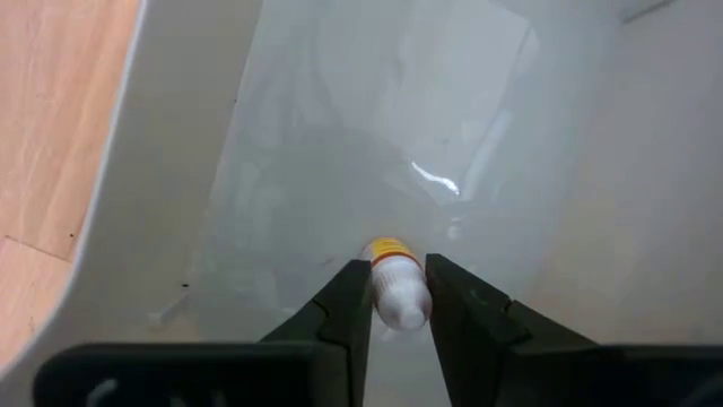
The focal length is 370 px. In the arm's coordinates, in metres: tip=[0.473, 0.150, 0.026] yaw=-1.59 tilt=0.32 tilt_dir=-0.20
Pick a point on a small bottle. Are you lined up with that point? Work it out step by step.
Small bottle: pixel (394, 286)
Spot straight below the gripper: (397, 267)
Error right in the image ≈ -0.003 m
Error up in the image ≈ -0.002 m
Image right, in the arm's axes = (cos(yaw), sin(yaw)) = (cos(-1.59), sin(-1.59)) = (-0.019, -1.000)
Image up, in the arm's axes = (-sin(yaw), cos(yaw)) = (1.000, -0.019)
Move = error right × image right + error up × image up = -0.003 × (-0.019, -1.000) + (-0.002) × (1.000, -0.019) = (-0.002, 0.003) m
New position = tip + move = (0.473, 0.150) + (-0.002, 0.003) = (0.471, 0.153) m
Distance to move = √((-0.002)² + 0.003²) = 0.004 m
Lined up (within 0.02 m)? 0.004 < 0.02, so yes
